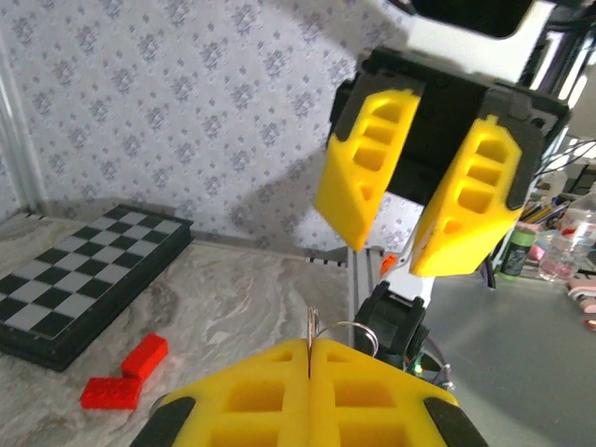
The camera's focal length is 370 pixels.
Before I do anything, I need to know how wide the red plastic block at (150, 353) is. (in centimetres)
about 4 cm

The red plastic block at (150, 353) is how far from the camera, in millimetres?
about 490 mm

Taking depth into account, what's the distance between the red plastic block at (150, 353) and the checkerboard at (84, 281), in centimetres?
about 18 cm

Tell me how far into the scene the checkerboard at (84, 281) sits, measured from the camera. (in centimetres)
about 57 cm

